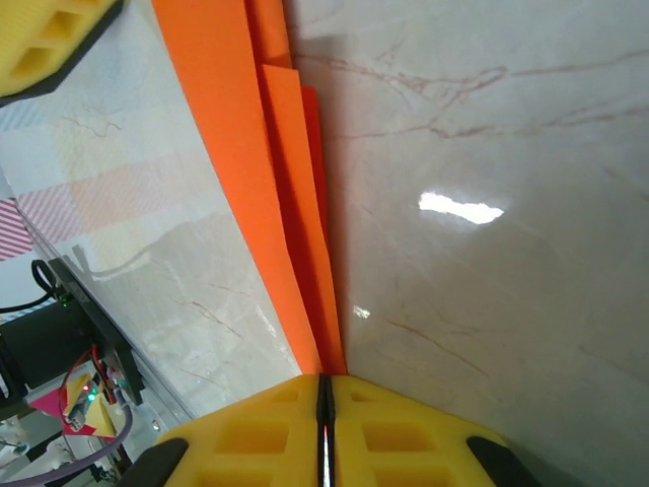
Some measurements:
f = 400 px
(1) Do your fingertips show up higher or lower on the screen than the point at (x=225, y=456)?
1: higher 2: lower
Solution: 1: higher
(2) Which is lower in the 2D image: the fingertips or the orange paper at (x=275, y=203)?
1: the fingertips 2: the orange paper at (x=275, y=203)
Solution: 1: the fingertips
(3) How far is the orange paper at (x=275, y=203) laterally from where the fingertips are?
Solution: 10 mm to the left
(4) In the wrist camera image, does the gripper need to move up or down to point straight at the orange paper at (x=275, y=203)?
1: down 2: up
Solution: 2: up
